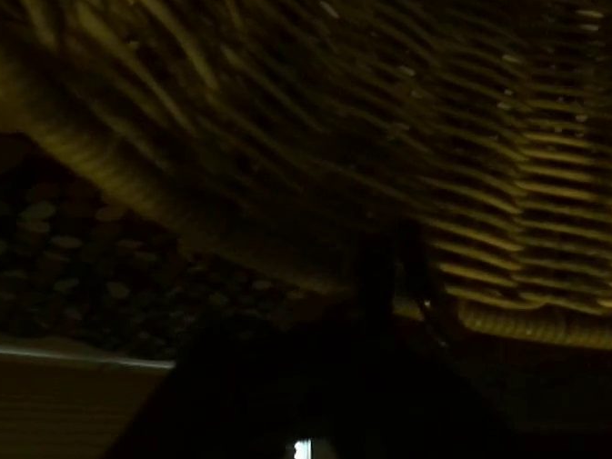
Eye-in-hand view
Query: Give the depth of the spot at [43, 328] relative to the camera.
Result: About 95.7 centimetres
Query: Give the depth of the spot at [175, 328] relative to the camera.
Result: About 95.1 centimetres
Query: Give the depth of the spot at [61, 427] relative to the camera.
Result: About 105.1 centimetres
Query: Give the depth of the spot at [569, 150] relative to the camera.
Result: About 18.8 centimetres
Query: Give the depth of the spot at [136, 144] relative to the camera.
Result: About 12.8 centimetres
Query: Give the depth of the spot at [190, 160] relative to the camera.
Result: About 13.8 centimetres
